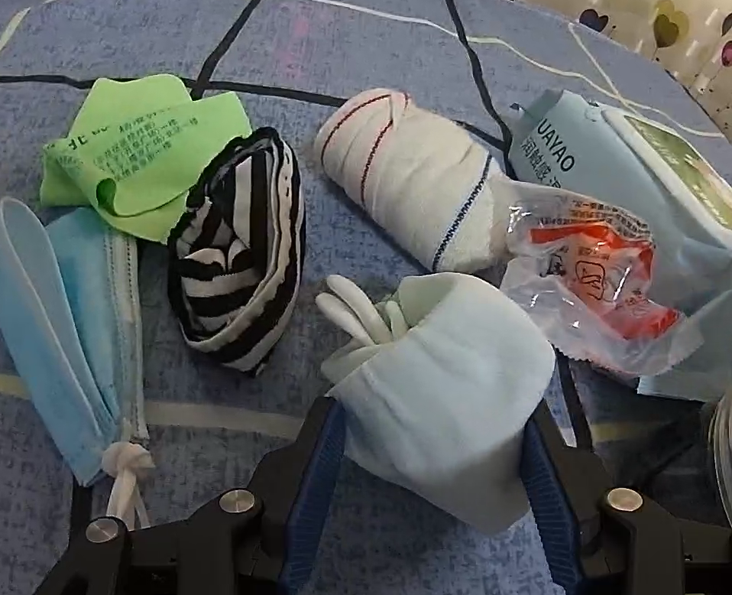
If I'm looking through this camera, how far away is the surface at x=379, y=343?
Approximately 118 mm.
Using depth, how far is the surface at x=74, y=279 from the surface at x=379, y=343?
Approximately 88 mm.
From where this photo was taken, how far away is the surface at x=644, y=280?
Approximately 123 mm.
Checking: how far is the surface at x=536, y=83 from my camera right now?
Approximately 312 mm.
